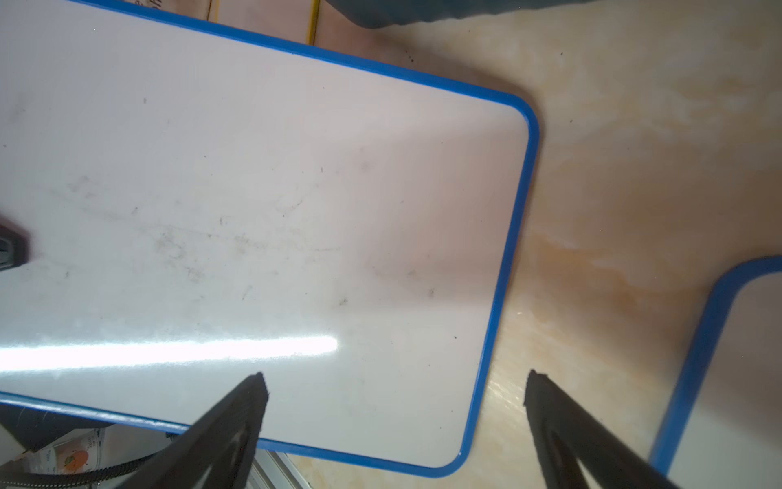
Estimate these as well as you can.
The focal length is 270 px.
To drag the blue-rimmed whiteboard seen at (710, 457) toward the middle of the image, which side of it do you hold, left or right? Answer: left
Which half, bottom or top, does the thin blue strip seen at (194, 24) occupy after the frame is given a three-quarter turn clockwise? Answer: bottom
